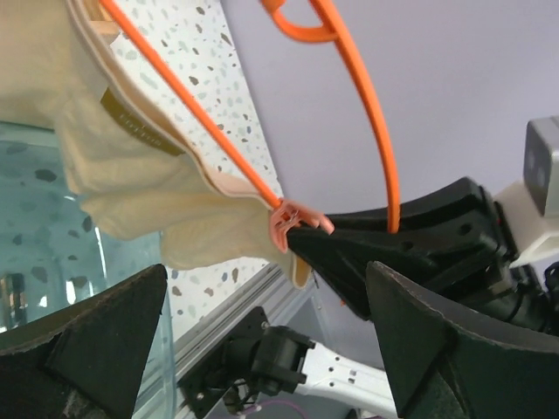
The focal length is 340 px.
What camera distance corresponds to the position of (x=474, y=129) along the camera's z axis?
53.1 cm

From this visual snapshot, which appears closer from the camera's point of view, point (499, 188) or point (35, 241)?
point (35, 241)

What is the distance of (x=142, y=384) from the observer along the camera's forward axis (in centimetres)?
43.9

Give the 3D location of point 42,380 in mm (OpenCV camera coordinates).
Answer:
(-52, 36, 72)

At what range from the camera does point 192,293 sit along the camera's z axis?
20.57 inches

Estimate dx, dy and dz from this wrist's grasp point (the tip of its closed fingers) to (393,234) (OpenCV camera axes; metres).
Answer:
(0.074, -0.011, 0.058)

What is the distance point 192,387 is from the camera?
0.49m

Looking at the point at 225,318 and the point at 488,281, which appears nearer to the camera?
the point at 488,281

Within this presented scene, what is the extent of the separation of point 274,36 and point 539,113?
1.518ft

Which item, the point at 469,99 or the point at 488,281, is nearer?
the point at 488,281

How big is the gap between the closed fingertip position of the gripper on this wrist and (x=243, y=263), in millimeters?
484

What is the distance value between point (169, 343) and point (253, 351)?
4.79 inches

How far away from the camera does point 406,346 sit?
0.10 meters

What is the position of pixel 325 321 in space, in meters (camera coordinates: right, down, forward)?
(0.096, 0.261, 0.813)

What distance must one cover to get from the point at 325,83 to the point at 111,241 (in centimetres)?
45.1

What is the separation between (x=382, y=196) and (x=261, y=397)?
426 mm

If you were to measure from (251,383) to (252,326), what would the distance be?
12.1cm

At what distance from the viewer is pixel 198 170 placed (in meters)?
0.22

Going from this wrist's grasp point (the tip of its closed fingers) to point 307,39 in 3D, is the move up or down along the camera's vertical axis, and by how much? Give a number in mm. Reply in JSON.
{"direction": "up", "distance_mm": 107}

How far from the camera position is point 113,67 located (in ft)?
0.61

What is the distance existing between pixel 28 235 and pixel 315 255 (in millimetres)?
326

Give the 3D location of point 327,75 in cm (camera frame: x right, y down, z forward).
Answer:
(7.9, -25.1, 62.2)

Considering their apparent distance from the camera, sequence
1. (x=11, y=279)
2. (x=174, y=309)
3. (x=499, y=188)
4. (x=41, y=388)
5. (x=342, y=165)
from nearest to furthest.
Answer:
(x=41, y=388)
(x=11, y=279)
(x=174, y=309)
(x=499, y=188)
(x=342, y=165)

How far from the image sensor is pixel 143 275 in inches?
5.01

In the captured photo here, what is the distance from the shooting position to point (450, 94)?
53.3 centimetres

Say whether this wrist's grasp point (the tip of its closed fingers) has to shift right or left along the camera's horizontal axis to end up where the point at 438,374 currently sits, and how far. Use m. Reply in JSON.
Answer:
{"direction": "right", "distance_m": 0.046}

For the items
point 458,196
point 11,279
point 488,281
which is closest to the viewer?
point 488,281
